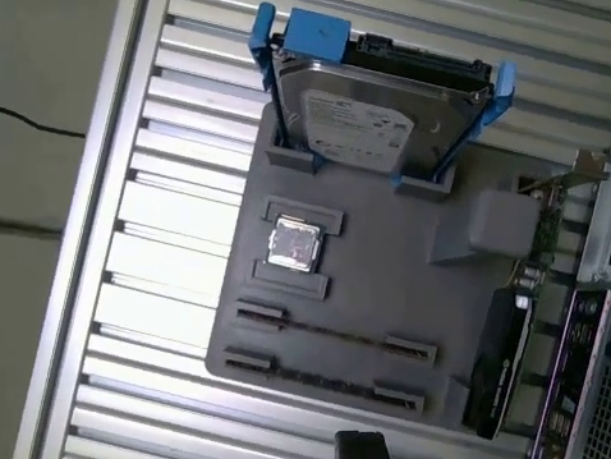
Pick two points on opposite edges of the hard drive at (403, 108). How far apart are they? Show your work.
Real span ≈ 11.0 cm
Edge pixels: (263, 71), (480, 129)
Span in the image = sqrt((480 - 263)^2 + (129 - 71)^2) = 225 px
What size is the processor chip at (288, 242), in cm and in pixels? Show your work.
Real span ≈ 3.5 cm
Edge pixels: (270, 238), (319, 250)
Span in the image = sqrt((319 - 270)^2 + (250 - 238)^2) = 50 px
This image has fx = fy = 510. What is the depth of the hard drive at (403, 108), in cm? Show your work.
Depth = focal length * real span / span in the image = 510 * 11.0 / 225 = 24.9 cm
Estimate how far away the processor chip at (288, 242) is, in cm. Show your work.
Depth = focal length * real span / span in the image = 510 * 3.5 / 50 = 35.7 cm
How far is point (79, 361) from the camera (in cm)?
37.8
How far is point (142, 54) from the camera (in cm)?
37.4
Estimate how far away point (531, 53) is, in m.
0.37
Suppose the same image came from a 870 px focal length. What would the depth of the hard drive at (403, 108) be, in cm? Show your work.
Depth = focal length * real span / span in the image = 870 * 11.0 / 225 = 42.5 cm
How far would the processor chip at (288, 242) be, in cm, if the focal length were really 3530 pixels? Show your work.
Depth = focal length * real span / span in the image = 3530 * 3.5 / 50 = 247.1 cm
